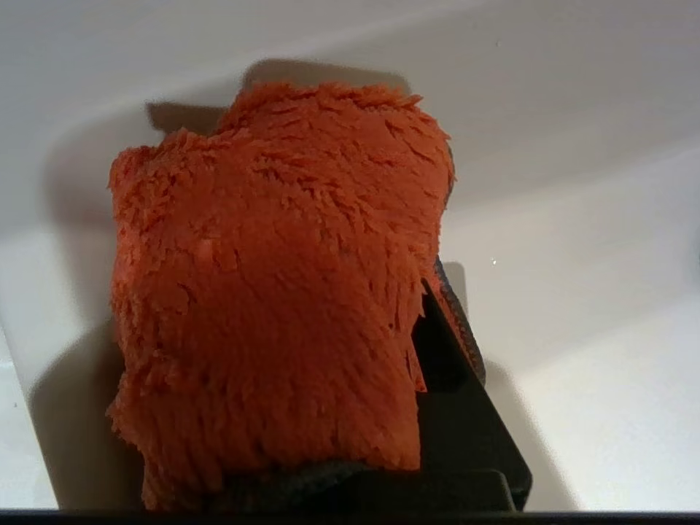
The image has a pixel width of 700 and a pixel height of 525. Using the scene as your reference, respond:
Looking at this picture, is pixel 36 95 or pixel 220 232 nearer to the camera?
pixel 220 232

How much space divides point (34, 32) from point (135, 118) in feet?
0.10

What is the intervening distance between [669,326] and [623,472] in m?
0.08

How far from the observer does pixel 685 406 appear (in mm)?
246

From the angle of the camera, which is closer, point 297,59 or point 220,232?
point 220,232

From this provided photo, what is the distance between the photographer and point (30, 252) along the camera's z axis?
0.10 metres

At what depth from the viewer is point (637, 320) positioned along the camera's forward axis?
0.25 meters

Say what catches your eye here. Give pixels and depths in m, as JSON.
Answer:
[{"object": "small fluffy red-orange microfibre towel", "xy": [279, 292], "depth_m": 0.068}]

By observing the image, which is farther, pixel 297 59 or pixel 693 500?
pixel 693 500

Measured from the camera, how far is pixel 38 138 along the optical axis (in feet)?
0.36

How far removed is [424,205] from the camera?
86mm

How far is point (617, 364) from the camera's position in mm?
243

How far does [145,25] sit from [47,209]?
2.10 inches

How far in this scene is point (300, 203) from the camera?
0.243 ft

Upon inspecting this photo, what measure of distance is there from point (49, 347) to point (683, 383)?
28.1cm

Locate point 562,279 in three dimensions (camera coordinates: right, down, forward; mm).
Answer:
(105, 9, 244)

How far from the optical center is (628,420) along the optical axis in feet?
0.78

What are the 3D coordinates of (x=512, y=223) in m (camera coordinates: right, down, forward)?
(0.081, -0.019, 0.244)
